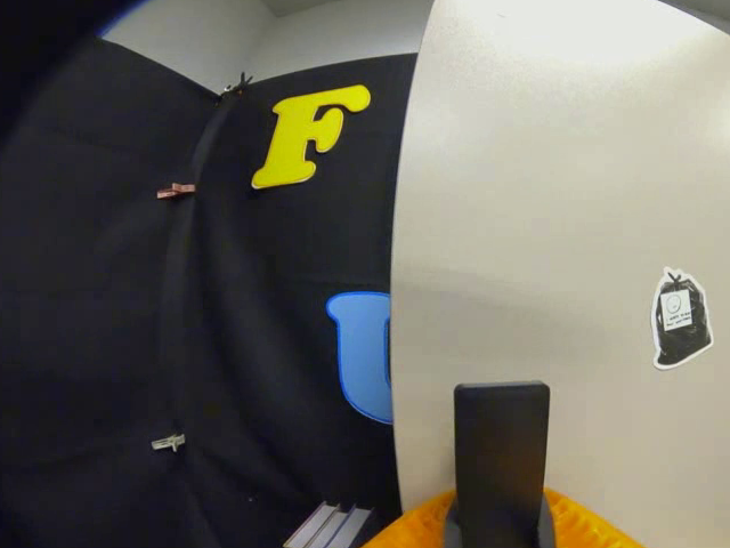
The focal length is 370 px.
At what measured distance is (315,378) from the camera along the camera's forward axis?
76.0cm

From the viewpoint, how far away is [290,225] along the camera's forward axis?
2.679ft

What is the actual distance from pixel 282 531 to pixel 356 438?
40.1 centimetres

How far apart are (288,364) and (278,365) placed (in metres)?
0.02

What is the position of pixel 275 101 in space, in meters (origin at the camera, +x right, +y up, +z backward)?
(-0.281, 0.517, -0.878)

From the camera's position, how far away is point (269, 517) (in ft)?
2.43

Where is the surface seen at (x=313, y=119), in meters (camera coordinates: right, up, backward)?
(-0.155, 0.415, -0.823)

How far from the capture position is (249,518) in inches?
29.40

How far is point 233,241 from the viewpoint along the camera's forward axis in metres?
0.85

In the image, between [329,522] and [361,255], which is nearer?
[329,522]

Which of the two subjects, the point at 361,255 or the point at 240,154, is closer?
the point at 361,255

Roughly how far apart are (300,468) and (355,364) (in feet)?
1.04

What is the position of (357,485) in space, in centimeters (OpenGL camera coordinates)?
(-5.4, -50.9, -69.7)

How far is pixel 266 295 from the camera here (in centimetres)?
81.6

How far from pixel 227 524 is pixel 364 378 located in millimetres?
645

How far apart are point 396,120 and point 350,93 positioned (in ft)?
0.52

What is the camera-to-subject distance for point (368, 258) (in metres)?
0.76

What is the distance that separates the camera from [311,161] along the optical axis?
814mm

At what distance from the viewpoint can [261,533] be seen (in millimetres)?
734

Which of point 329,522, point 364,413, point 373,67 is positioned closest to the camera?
point 329,522

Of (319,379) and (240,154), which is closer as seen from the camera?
(319,379)

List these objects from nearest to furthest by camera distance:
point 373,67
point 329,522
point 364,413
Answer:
point 329,522 < point 364,413 < point 373,67

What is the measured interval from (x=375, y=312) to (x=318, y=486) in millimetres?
471
